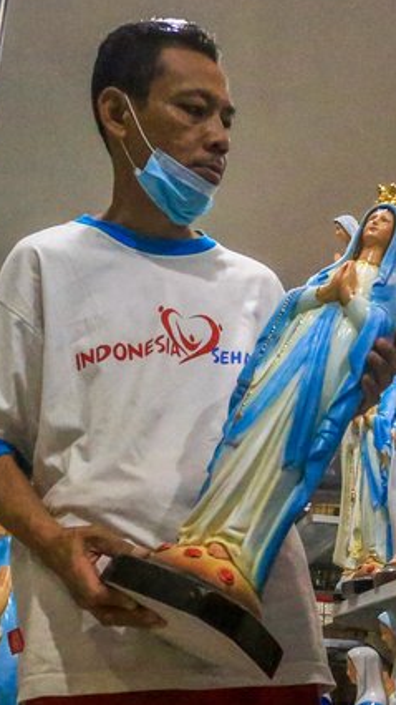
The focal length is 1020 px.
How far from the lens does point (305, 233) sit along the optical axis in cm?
437

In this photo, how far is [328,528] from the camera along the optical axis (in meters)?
3.54

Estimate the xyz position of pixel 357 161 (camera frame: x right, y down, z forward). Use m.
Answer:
(0.60, -0.72, 3.94)

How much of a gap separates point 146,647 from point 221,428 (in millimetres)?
210

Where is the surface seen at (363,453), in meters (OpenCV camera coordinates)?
(0.38, 0.23, 2.35)

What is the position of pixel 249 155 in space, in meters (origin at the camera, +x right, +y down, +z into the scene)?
(0.19, -0.73, 3.89)

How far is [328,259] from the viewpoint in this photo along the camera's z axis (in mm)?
4568

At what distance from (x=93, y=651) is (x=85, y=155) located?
329 cm

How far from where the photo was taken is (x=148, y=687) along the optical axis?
85 centimetres

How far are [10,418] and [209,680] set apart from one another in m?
0.30

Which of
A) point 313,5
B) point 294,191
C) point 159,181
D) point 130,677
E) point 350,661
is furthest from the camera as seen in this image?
point 294,191

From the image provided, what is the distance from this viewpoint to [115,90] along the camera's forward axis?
3.52ft

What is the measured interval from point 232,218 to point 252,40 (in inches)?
37.8

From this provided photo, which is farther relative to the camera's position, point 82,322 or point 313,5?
point 313,5

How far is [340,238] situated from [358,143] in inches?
95.3

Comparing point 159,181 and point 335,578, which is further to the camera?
point 335,578

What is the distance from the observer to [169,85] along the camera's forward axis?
1.04 metres

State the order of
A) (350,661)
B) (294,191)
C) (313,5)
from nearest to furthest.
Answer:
(350,661), (313,5), (294,191)

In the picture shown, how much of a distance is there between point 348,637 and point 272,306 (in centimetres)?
301

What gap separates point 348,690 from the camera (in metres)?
3.56

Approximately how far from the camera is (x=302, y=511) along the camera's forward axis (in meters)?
0.87

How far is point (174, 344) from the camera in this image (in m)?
0.97

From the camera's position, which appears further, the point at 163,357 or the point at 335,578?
the point at 335,578
